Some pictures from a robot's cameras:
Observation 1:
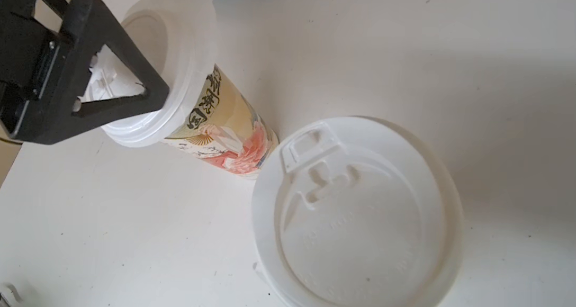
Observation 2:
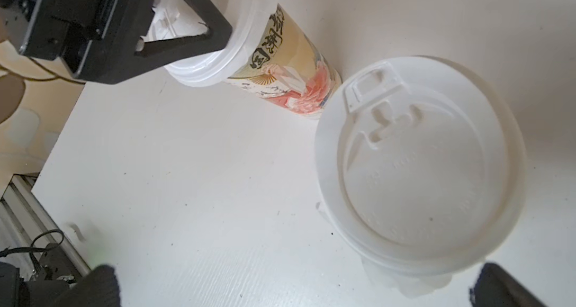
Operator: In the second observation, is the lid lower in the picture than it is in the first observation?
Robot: no
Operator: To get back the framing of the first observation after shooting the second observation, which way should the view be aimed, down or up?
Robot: up
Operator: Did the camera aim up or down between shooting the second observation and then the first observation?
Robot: up
